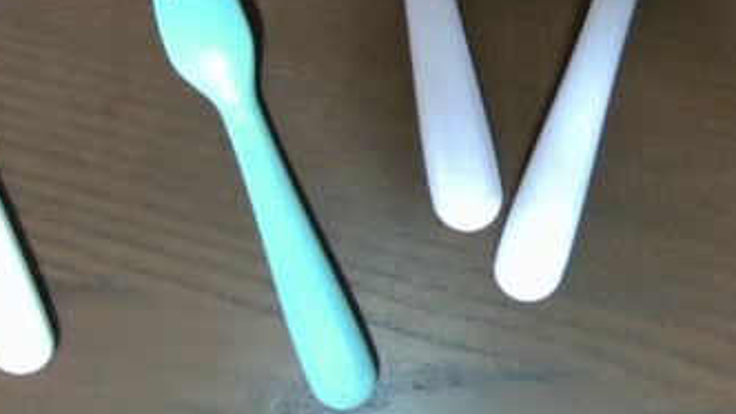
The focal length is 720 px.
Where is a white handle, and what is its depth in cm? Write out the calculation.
Pixel: (542, 224)
Edges: (545, 125), (598, 141)
Apparent span = √((598 − 545)² + (141 − 125)²) = 55 px
Real span ≈ 1.7 cm
Depth = focal length × real span / apparent span = 720 × 1.7 / 55 = 22.3 cm
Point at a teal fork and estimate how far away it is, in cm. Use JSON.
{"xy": [202, 21], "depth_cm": 21.1}
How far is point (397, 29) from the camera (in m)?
0.222
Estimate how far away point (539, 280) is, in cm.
23.0
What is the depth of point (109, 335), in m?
0.237
